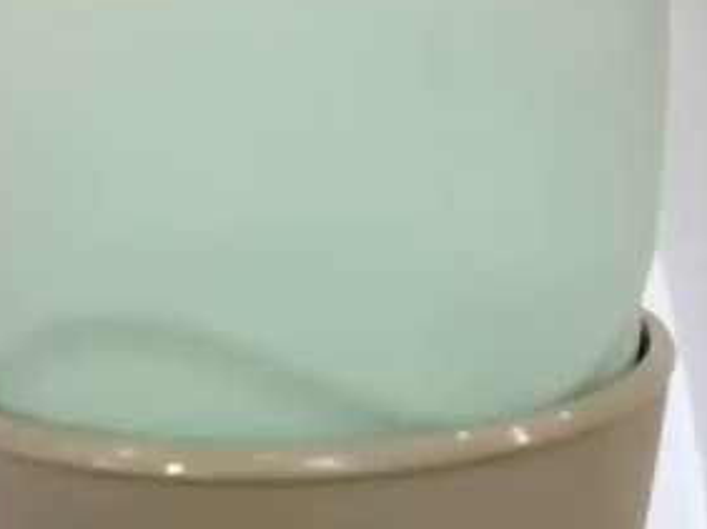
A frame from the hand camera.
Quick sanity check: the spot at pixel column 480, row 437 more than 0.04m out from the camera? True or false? True.
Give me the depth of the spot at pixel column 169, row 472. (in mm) About 59mm.
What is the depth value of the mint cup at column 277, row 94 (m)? Close to 0.057m.
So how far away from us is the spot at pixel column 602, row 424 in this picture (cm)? 6.8cm.
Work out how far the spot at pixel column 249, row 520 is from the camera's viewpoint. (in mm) 60mm, roughly.
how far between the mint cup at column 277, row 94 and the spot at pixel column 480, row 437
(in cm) Just about 2.7cm.
